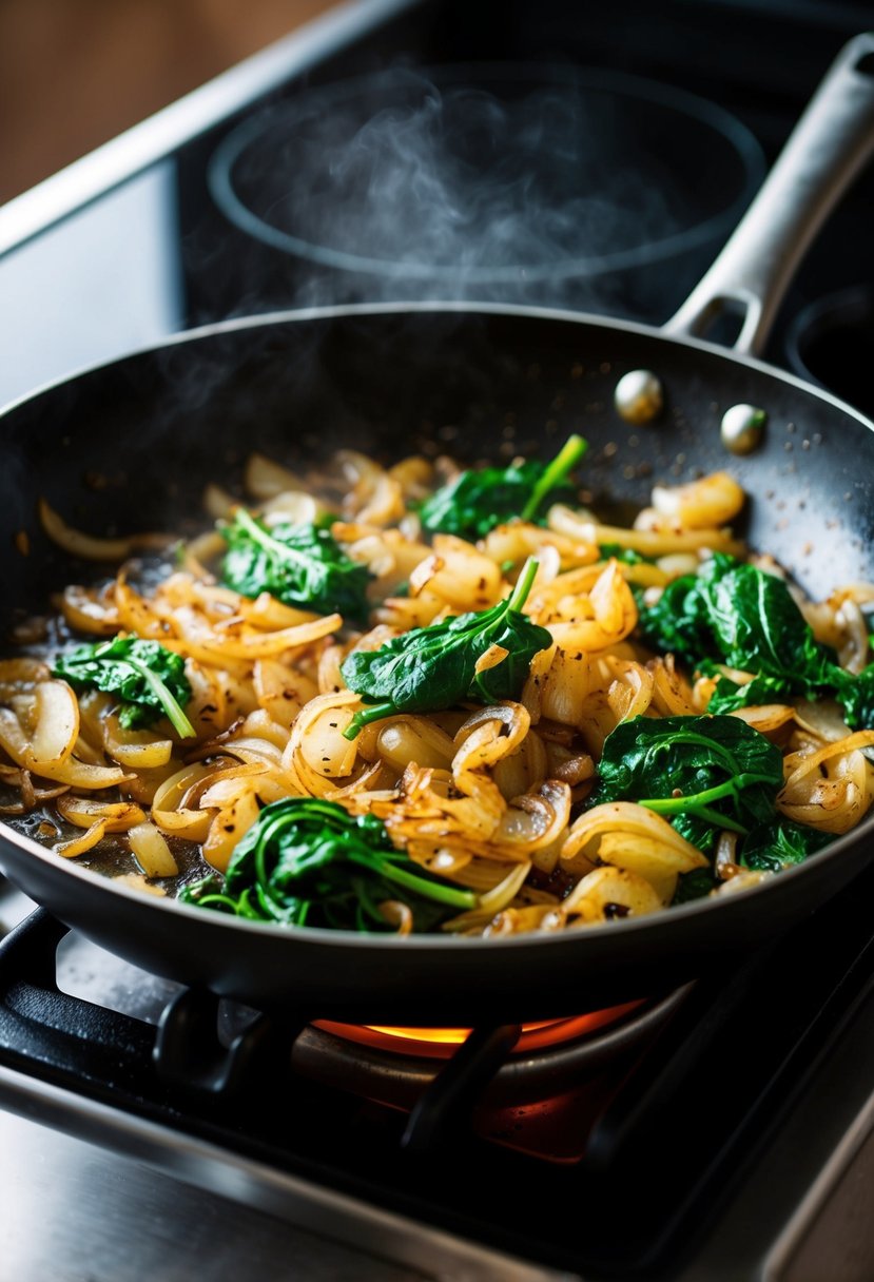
what depth is the caramelized onion slice at <94, 541> at
Tell me briefly.
Roughly 75.7 cm from the viewpoint.
Is the spot at pixel <141, 422> at a shallower depth than the wilted spinach at <323, 872>? Reply YES or NO.
NO
I'd like the distance from the camera to the spot at pixel <266, 157>. Answer in a sentence.
I'd say 92.7 cm.
Can you tell if the spinach stem at <705, 800> is closer to the camera than the spot at pixel <799, 19>? Reply YES or NO.
YES
what depth is the spot at pixel <585, 426> at
Answer in a sentence.
The depth is 80.8 cm.
how far the wilted spinach at <323, 872> from the spot at pixel <585, 426>
Tell me briefly.
Close to 31.0 cm.
How much distance lies between the caramelized onion slice at <94, 541> and the spinach stem at <705, 800>, point to point? Tell me briefly.
About 27.4 cm apart.
